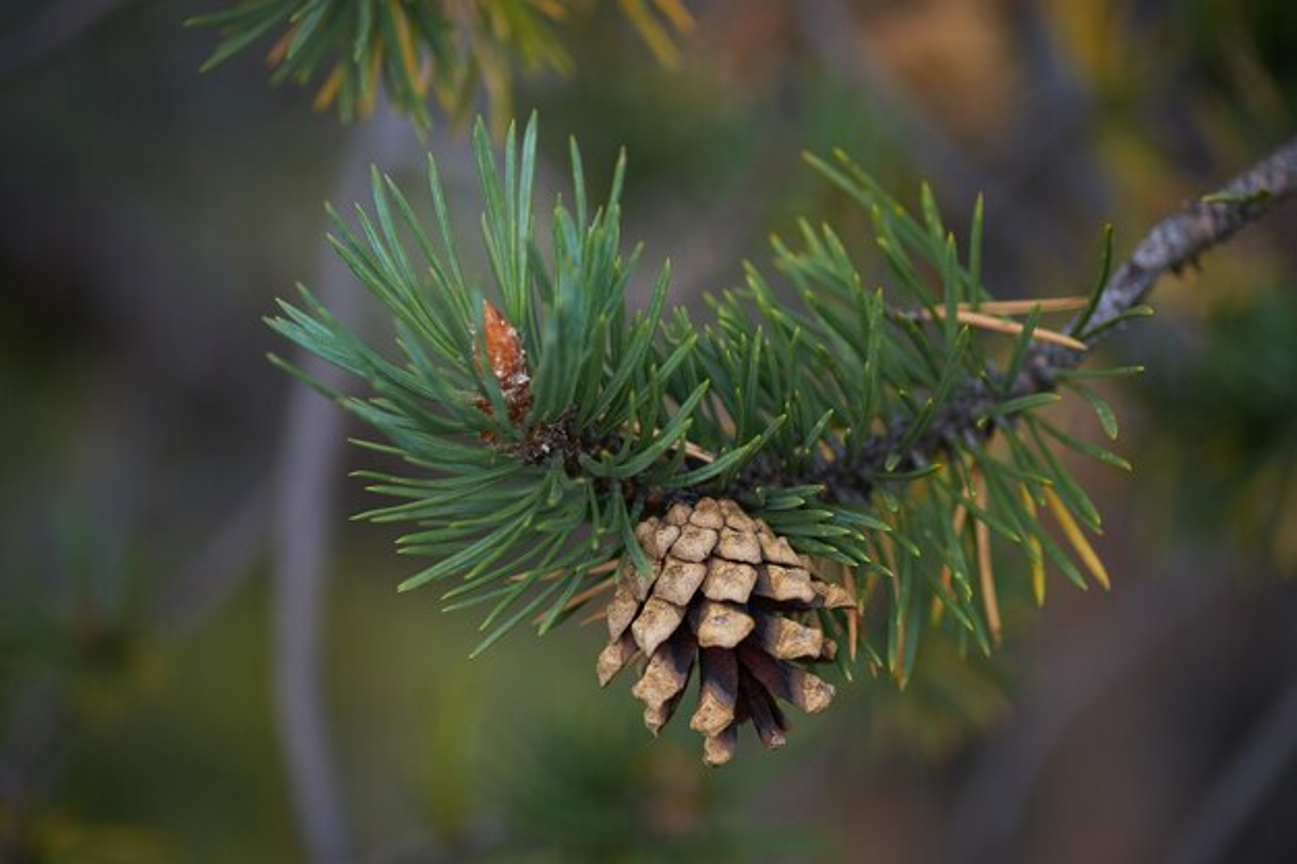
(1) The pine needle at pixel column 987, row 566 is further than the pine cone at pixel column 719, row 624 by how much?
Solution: 7.9 cm
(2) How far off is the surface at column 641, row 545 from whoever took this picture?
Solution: 31.0 cm
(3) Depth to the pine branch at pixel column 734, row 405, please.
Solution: 32.4 cm
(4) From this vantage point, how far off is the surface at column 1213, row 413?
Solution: 48.4 cm
